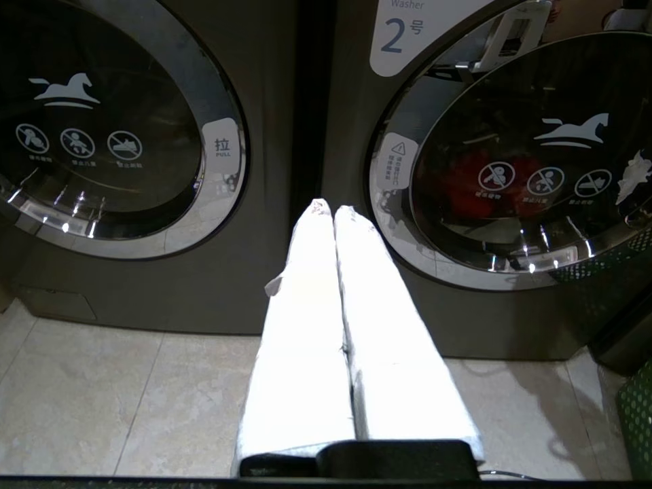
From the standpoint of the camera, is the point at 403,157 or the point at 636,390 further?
the point at 636,390

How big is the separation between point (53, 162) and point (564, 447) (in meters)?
1.20

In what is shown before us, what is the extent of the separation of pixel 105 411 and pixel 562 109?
1.07 metres

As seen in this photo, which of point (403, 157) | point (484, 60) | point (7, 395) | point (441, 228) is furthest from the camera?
point (7, 395)

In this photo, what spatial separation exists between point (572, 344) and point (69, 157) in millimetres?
1152

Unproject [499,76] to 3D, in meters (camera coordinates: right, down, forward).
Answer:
(0.226, -0.222, 0.606)

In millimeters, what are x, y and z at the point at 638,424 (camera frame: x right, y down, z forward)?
(665, 385, 995)

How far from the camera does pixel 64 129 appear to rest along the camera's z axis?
0.68 metres

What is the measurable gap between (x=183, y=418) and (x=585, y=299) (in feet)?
2.98

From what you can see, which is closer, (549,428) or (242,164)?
(242,164)

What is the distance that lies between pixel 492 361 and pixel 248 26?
3.182ft

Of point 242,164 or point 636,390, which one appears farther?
point 636,390

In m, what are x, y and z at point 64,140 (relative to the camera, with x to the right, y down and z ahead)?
(-0.428, -0.171, 0.693)

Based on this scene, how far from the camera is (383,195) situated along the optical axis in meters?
0.76

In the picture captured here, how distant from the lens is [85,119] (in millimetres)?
667

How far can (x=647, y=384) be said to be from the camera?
0.99 m

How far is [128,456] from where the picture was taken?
36.47 inches

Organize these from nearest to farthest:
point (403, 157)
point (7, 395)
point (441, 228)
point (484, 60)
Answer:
1. point (484, 60)
2. point (403, 157)
3. point (441, 228)
4. point (7, 395)

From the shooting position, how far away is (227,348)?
111.6 centimetres

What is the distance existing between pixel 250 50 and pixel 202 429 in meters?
0.80

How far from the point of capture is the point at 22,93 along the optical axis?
2.077 feet

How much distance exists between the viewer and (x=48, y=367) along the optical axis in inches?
40.96

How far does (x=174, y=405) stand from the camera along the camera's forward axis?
3.312ft
